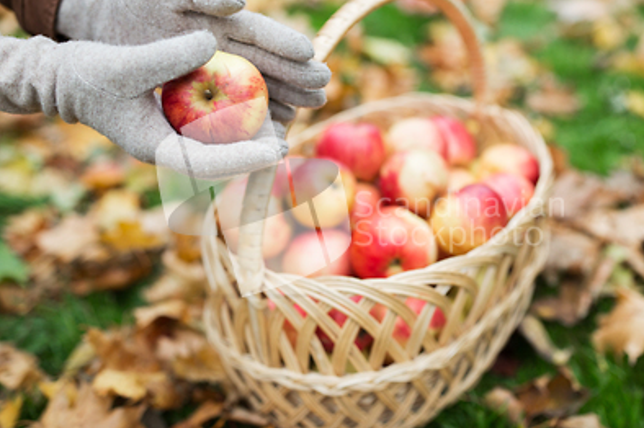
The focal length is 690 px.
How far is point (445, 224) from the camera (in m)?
0.620
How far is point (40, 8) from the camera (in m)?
0.595
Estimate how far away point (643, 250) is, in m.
0.786
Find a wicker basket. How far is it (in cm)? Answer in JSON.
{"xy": [455, 286], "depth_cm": 60.2}
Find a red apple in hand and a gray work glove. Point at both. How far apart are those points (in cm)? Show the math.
Red apple in hand: pixel (218, 100), depth ≈ 48.3 cm
Gray work glove: pixel (111, 97), depth ≈ 46.7 cm
Gap across the image ≈ 6.9 cm
Depth gap = 48.3 − 46.7 = 1.6 cm
Total distance = √(gap across the image² + depth gap²) = √(6.9² + 1.6²) = 7.1 cm
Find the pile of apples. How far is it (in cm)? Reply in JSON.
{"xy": [393, 208], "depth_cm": 64.4}
